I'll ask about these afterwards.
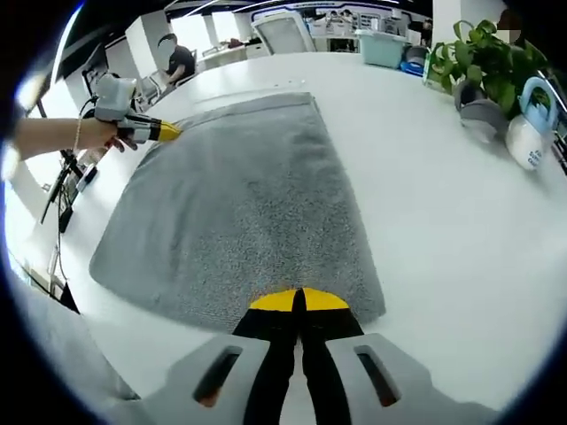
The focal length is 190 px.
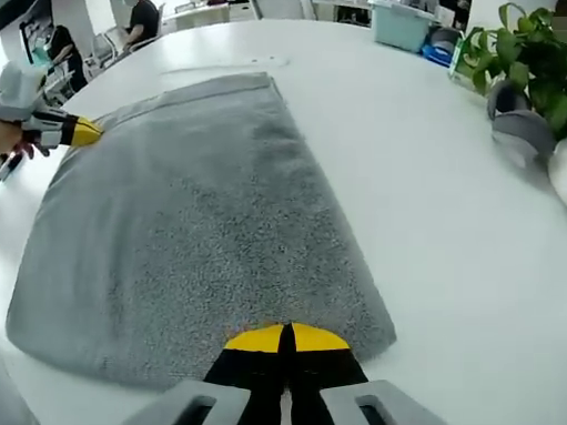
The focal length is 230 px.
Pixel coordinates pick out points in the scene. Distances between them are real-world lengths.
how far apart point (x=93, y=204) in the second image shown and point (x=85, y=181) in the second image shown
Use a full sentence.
The real-world distance between point (x=93, y=204) in the second image shown and point (x=85, y=181) in the second image shown is approximately 53 mm.
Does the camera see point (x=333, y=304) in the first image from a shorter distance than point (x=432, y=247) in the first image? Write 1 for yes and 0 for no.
1
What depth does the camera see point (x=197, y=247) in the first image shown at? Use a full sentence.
The distance between the lens and point (x=197, y=247) in the first image shown is 143 mm.
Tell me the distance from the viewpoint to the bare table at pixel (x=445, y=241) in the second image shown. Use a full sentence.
Seen from the camera, the bare table at pixel (x=445, y=241) in the second image shown lies at a depth of 144 mm.
